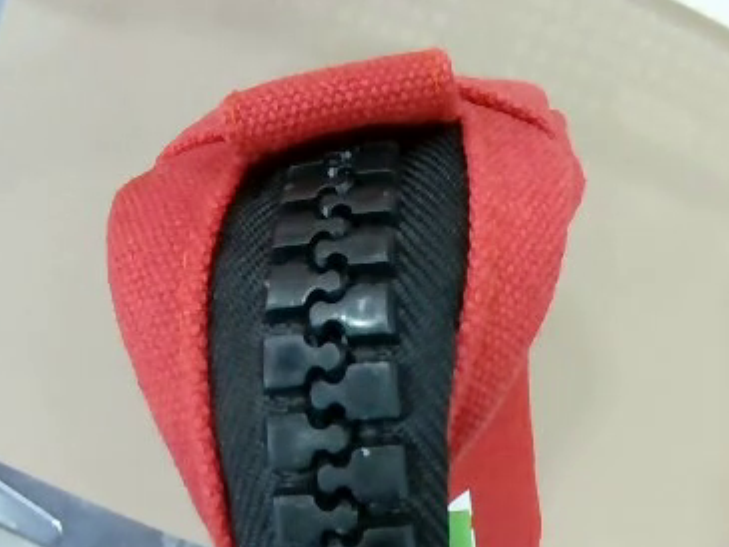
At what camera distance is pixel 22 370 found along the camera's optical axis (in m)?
0.45

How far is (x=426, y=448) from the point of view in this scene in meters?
0.07

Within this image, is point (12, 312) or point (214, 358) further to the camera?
point (12, 312)

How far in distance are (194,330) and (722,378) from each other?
1.367 feet

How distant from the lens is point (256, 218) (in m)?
0.08

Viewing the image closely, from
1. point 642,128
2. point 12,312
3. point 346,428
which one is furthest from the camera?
point 12,312

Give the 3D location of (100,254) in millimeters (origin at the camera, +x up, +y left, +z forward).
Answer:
(14, 163, 429)

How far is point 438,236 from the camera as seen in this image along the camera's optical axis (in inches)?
3.01

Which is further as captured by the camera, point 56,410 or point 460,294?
point 56,410

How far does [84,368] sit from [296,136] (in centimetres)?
41.0

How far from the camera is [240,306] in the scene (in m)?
0.08

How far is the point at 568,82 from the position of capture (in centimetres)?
38.5

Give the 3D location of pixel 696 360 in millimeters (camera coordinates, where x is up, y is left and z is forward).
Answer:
(-50, -204, 412)

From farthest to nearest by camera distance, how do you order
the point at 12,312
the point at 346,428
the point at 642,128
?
the point at 12,312
the point at 642,128
the point at 346,428

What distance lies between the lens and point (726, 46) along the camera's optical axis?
0.37 meters

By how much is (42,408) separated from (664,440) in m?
0.41

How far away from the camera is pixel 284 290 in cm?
7.2

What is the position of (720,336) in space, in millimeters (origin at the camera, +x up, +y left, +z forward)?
(-34, -218, 407)

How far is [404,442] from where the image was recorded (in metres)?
0.07

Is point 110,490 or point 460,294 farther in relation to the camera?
point 110,490

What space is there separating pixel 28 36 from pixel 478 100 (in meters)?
0.39

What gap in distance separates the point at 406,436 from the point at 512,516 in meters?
0.11

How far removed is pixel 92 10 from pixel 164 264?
37.8 cm
